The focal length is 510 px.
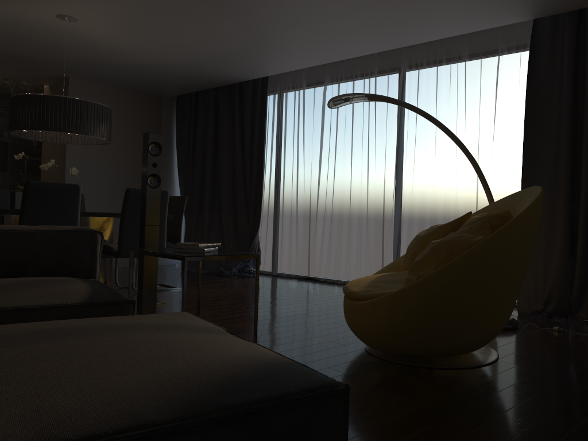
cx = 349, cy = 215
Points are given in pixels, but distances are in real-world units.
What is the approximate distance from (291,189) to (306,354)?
393cm

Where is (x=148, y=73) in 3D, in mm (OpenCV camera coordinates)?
(-2482, -1757, 6239)

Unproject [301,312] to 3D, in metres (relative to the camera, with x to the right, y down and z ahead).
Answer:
(-0.39, 0.79, 4.14)

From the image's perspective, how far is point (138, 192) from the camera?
4079mm

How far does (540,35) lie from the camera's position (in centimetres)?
436

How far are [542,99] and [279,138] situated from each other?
3.47m

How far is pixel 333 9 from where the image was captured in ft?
13.7

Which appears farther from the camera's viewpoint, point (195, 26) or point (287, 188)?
point (287, 188)

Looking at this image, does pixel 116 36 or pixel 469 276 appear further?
pixel 116 36

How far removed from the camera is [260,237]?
22.4 feet

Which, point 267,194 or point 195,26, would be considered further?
point 267,194

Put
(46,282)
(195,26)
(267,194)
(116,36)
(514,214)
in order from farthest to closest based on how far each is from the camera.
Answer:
(267,194), (116,36), (195,26), (514,214), (46,282)

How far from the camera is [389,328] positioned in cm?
242

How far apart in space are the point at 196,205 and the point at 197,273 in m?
1.07

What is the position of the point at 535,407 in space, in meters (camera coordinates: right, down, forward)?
(0.78, 0.81, 2.12)

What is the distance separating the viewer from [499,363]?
2782mm

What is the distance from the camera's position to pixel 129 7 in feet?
14.0

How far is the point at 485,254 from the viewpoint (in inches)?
90.8

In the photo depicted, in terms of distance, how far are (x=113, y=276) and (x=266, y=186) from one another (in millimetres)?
2174

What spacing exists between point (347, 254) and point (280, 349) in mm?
3103

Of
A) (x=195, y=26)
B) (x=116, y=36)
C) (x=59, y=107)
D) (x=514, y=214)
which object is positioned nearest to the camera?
(x=514, y=214)

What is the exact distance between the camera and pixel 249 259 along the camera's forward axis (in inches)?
262

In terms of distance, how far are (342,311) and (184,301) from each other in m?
1.98
